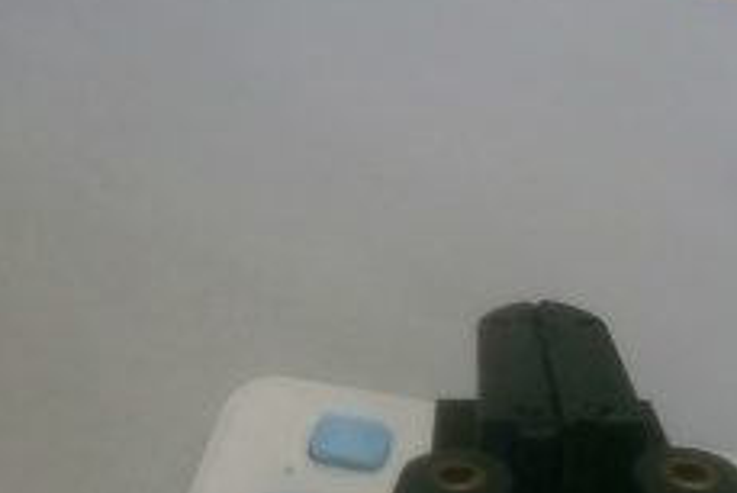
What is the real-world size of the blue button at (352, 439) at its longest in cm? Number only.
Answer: 1.7
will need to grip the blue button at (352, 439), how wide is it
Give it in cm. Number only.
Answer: 1.2
